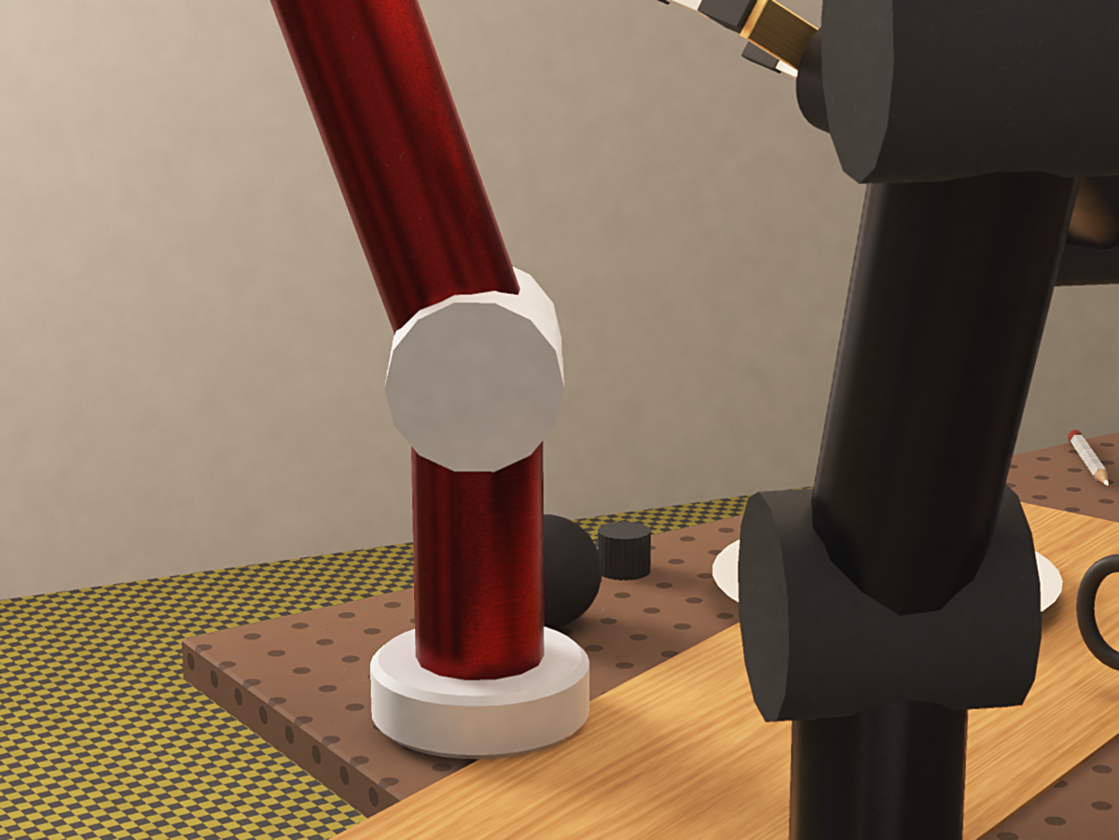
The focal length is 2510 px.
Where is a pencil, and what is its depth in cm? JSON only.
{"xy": [1088, 456], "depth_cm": 175.8}
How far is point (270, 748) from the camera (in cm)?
339.0
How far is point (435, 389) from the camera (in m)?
1.239
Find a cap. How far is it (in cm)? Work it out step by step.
Pixel: (625, 551)
Opposite edges: (624, 522), (624, 580)
Size in the image = 580 - 522 = 58 px
Physical size ≈ 3.7 cm
Depth = focal length × physical size / size in the image = 2510 × 3.7 / 58 = 160.1 cm
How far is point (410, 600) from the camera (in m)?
1.517
